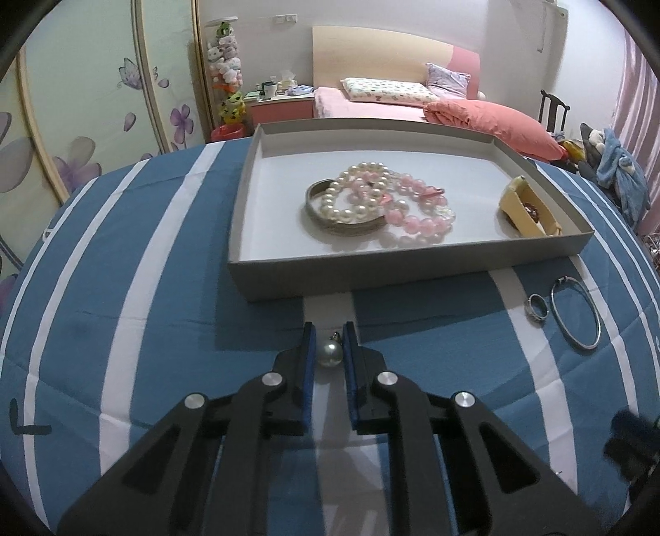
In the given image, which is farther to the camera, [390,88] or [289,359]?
[390,88]

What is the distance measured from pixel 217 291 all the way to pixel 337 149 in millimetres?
202

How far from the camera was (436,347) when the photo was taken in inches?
4.86

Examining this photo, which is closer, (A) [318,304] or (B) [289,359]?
(B) [289,359]

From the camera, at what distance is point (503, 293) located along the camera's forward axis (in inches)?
5.69

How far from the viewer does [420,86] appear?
4.909ft

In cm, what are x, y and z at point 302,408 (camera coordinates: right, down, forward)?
(-0.8, 4.3, 7.0)

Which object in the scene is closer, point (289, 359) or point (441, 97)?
point (289, 359)

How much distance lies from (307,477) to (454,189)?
0.840 feet

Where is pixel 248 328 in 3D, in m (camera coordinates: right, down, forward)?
(-0.043, 0.032, 0.130)

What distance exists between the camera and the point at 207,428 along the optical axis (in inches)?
2.30

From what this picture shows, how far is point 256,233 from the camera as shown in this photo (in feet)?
0.57

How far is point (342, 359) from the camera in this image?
0.371 ft

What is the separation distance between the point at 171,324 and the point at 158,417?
0.06 meters

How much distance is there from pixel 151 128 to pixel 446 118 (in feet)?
5.09

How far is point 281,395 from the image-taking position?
2.94 inches

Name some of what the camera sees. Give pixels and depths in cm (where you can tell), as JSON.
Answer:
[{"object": "blue striped bedspread", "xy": [144, 297], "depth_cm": 14.0}, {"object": "single pearl pendant", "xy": [328, 355], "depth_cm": 11.6}, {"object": "small silver ring", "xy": [538, 307]}, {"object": "metal bangle", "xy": [325, 223]}, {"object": "pink bead bracelet", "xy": [424, 219]}, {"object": "shallow grey cardboard tray", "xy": [289, 278], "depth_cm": 12.7}]

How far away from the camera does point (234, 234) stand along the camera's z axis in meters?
0.13
